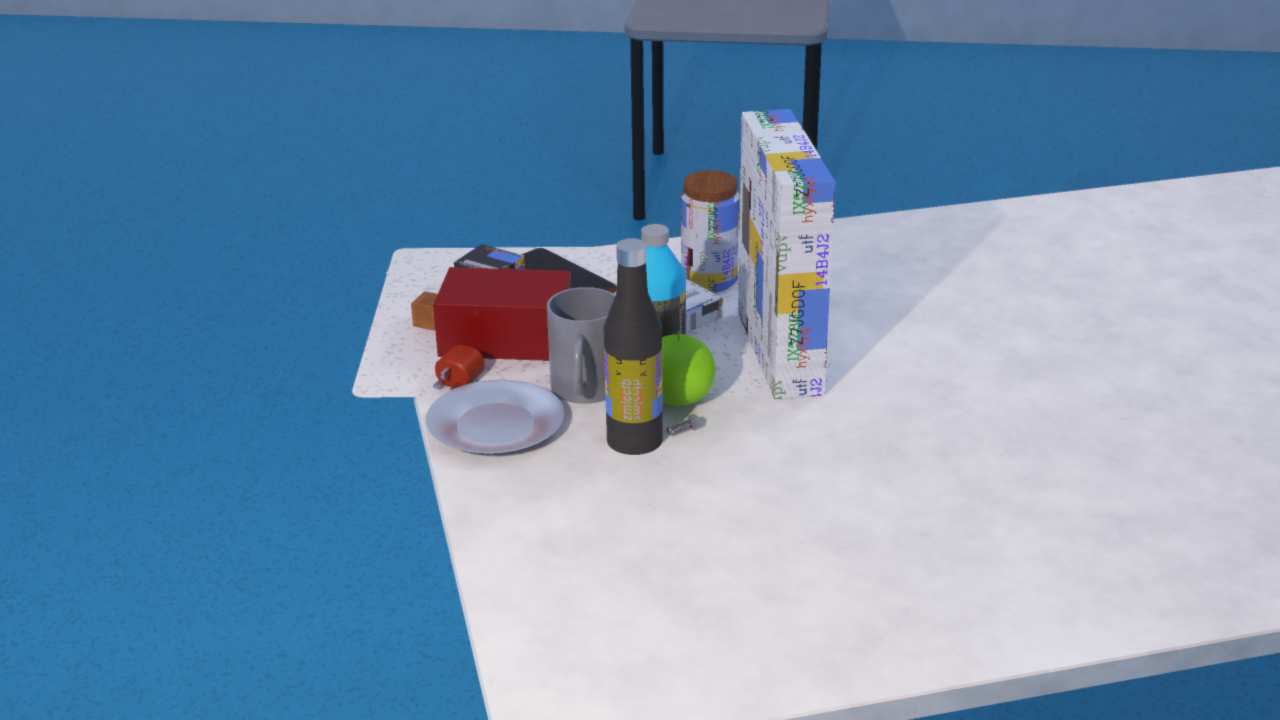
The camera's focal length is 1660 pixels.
Compute the norm of the vector from the mug @ (578, 343) to the jar @ (710, 229).
I get 0.31 m.

Work out how far the mug @ (578, 343) is from the camera's viewpoint.
Depth: 1.78 m.

Can you tell if the plate @ (494, 416) is closer to the camera than pixel (570, 250)? Write 1 for yes and 0 for no.
1

Estimate the distance from the camera to the box @ (497, 311).
The depth is 1.89 m.

